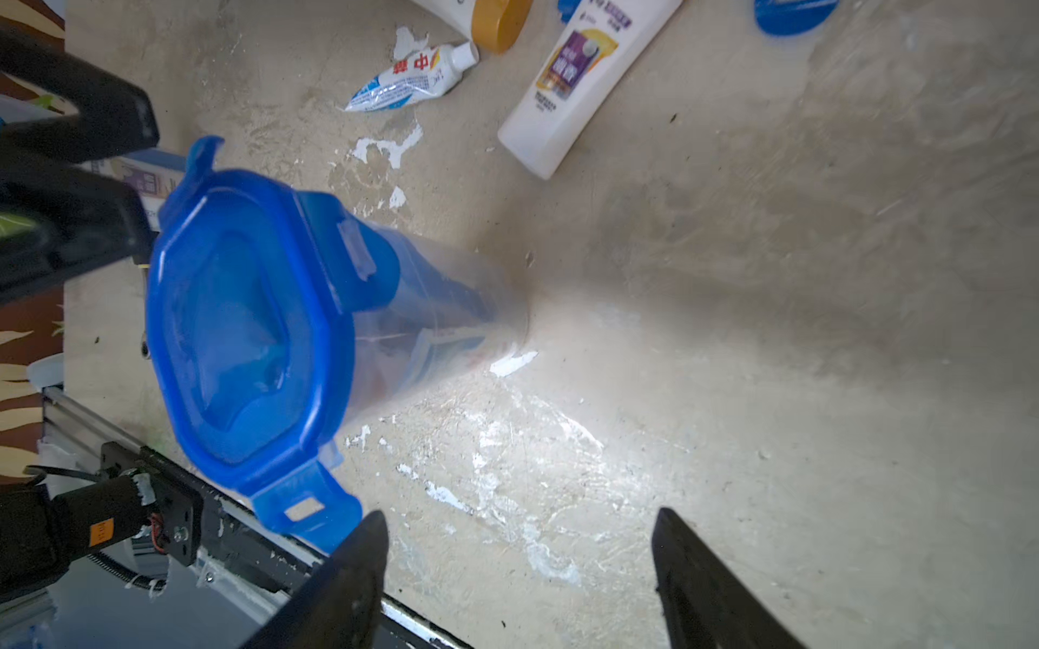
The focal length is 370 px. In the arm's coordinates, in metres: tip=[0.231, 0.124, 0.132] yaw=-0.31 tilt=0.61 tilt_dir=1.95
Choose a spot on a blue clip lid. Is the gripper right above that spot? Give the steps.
Blue clip lid: at (242, 336)
Spot straight below the gripper: (607, 418)
Gap right in the picture ~ -0.074 m
Gap up in the picture ~ 0.047 m
Picture right, in the arm's axes = (cos(yaw), sin(yaw)) = (cos(-0.31), sin(-0.31)) = (0.952, -0.305)
Picture up, in the arm's axes = (-sin(yaw), cos(yaw)) = (0.305, 0.952)
Move = gap right * picture right + gap up * picture up = -0.074 * (0.952, -0.305) + 0.047 * (0.305, 0.952) = (-0.056, 0.067) m
Target = tip + move = (0.231, 0.124) + (-0.056, 0.067) = (0.175, 0.191) m
Distance to move = sqrt((-0.056)**2 + 0.067**2) = 0.087 m
Lined up (within 0.02 m)? 0.087 >= 0.02, so no
